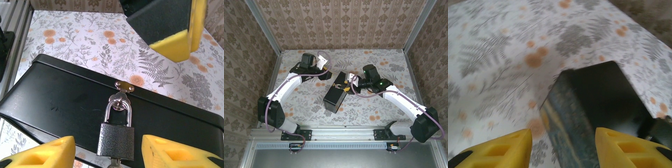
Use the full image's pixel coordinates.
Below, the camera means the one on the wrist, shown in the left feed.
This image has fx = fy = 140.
From the TCP, which is closer: the dark grey textured padlock located at (116, 141) or the black box located at (58, 98)?

the dark grey textured padlock

